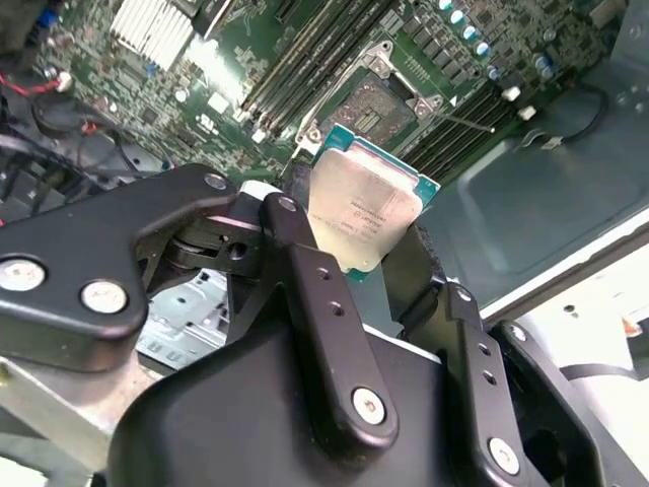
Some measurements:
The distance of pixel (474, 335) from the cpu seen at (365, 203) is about 6.3 cm.
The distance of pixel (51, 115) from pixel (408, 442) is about 36.5 cm.
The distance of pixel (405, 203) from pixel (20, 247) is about 11.4 cm.
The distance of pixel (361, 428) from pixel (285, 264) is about 4.0 cm.
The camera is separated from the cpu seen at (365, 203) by 14.5 cm.
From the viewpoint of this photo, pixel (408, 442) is 6.7 cm away.
